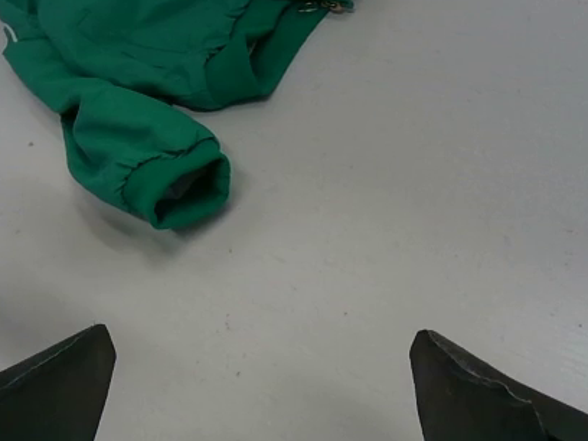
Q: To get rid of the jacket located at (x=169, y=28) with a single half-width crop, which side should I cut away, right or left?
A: Left.
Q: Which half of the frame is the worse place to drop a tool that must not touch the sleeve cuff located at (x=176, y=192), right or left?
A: Left.
